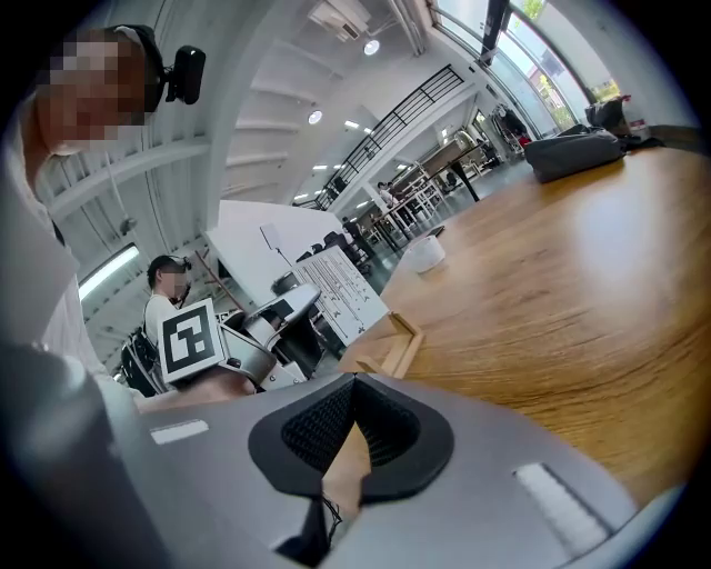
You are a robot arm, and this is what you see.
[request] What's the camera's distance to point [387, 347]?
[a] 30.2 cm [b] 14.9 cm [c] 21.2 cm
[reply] [a]
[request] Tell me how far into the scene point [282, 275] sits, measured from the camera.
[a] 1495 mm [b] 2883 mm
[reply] [b]
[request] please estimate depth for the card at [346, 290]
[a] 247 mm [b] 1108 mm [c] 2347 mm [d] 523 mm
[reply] [a]
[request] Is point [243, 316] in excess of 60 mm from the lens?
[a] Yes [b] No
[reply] [a]
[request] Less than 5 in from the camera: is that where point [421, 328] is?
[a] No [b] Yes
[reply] [a]
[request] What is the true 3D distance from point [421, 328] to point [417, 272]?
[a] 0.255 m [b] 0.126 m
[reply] [a]
